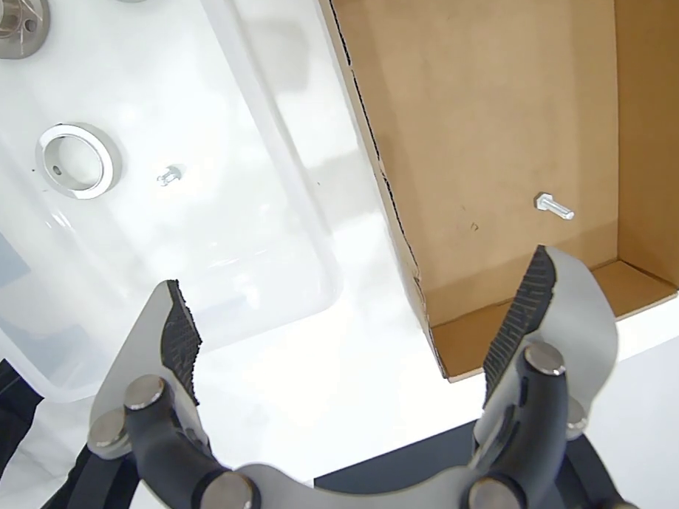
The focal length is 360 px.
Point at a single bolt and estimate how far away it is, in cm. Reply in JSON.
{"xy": [554, 207], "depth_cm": 29.7}
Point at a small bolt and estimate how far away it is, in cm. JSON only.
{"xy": [170, 175], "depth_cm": 25.3}
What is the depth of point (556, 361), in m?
0.078
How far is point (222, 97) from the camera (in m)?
0.236
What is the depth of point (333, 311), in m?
0.326
